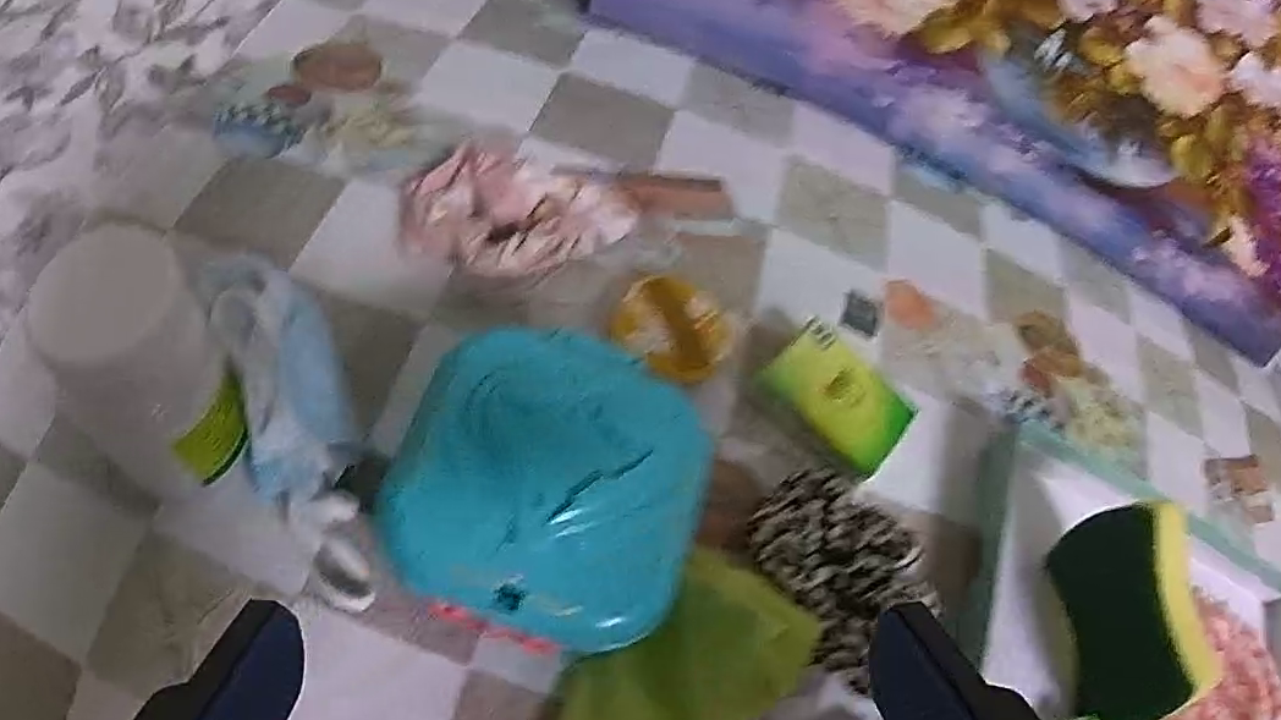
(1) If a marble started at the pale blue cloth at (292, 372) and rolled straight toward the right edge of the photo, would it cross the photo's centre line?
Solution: yes
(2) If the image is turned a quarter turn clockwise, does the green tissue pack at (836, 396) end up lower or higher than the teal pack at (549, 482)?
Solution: lower
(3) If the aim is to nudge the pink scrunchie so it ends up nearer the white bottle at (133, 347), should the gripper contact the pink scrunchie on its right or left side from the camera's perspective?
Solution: right
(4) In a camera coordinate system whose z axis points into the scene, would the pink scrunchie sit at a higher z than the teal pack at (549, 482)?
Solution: yes
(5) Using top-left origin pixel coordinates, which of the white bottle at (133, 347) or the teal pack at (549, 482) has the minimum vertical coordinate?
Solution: the white bottle
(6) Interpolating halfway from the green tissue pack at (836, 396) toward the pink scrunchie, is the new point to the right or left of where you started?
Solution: left
